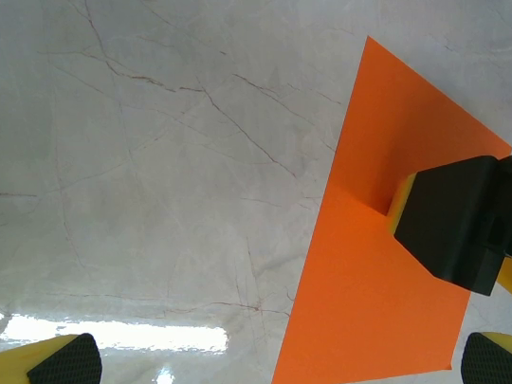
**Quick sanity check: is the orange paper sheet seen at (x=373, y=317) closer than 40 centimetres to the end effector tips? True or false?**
true

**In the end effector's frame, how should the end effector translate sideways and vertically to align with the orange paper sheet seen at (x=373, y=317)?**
right: 6.2 centimetres / down: 9.4 centimetres

